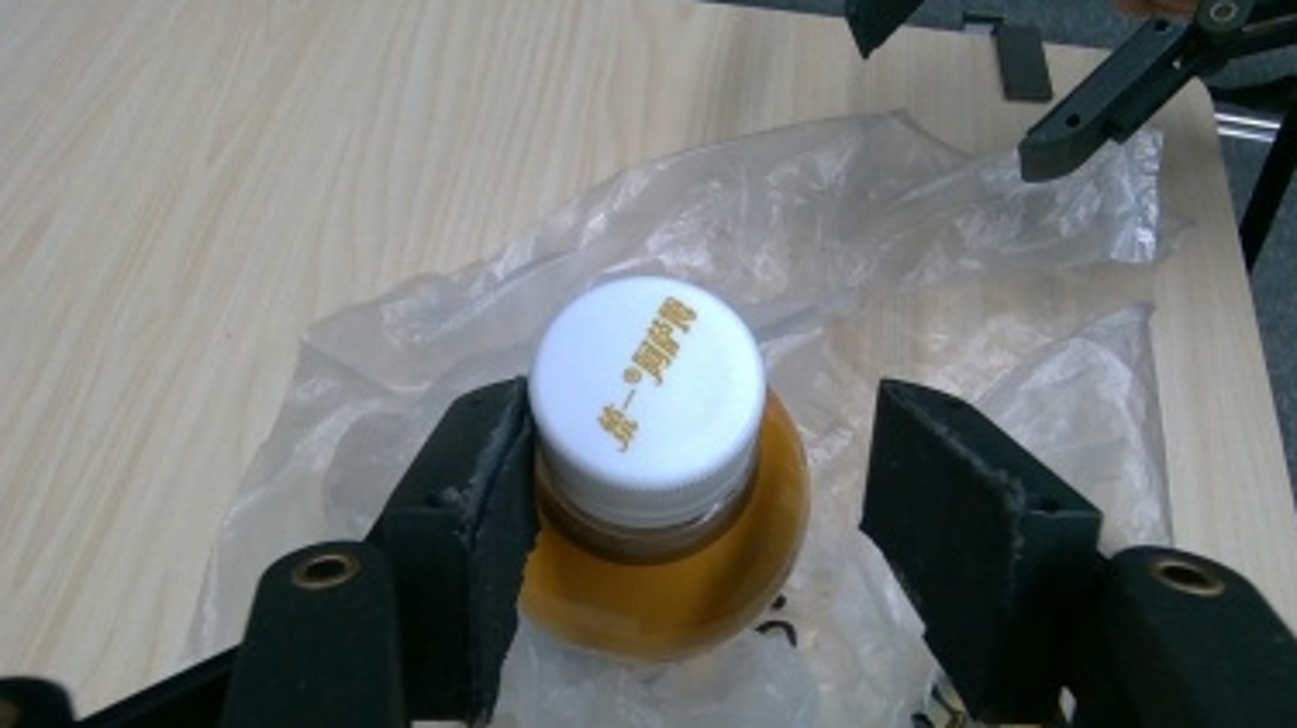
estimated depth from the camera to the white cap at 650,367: 0.08 metres
